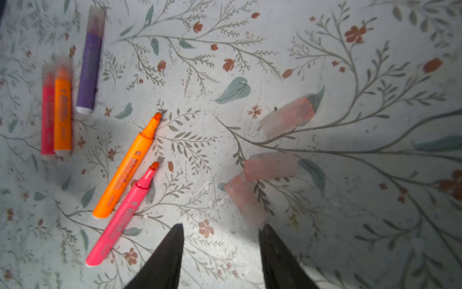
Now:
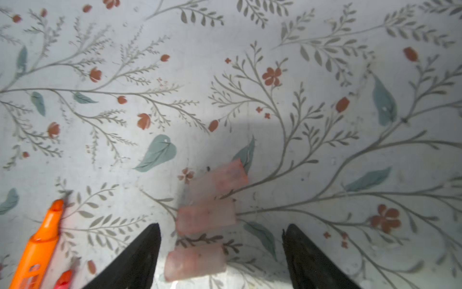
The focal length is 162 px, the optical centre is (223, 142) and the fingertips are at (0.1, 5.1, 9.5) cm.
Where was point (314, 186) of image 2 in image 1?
[379, 139]
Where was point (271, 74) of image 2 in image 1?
[355, 32]
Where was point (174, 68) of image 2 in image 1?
[261, 24]
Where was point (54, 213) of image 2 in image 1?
[155, 120]
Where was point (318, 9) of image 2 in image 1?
out of view
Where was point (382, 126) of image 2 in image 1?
out of view
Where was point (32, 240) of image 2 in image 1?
[141, 134]
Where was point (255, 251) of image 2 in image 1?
[304, 184]
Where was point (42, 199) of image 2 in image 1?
[146, 113]
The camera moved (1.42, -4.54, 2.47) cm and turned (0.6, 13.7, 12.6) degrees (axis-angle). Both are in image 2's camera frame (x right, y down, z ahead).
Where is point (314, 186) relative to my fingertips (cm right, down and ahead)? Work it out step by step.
Match in image 1: (379, 139)
Lens distortion: small
Without the rotation = (379, 139) rotated by (-0.6, -13.7, -12.6) degrees = (314, 117)
Disparity in y = 117 - 186 = -69 px
Pixels from centre = 117 - 142 = -25 px
Depth = (focal length * move down - pixels from centre * move ahead) / disparity = (162 * (-4.54) - (-25) * 2.47) / (-69) = (-735.48 - (-61.75)) / (-69) = -673.73 / (-69) = 9.8 cm
Right of the camera ≈ 5.5 cm
Down from the camera ≈ 2.5 cm
Offset = (right, down, depth) - fingertips = (5.5, 2.5, 9.8) - (0.1, 5.1, 9.5) = (5.4, -2.6, 0.3) cm
Between the fingers? no
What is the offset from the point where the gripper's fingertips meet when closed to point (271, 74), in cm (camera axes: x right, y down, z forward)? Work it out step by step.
Match in image 1: (355, 32)
Lens distortion: small, but non-square pixels can throw off triangulation
Depth ≈ 11.0 cm
Right of the camera ≈ 3.3 cm
Down from the camera ≈ -4.3 cm
Offset = (right, down, depth) - fingertips = (3.3, -4.3, 11.0) - (0.1, 5.1, 9.5) = (3.2, -9.4, 1.5) cm
Between the fingers? no
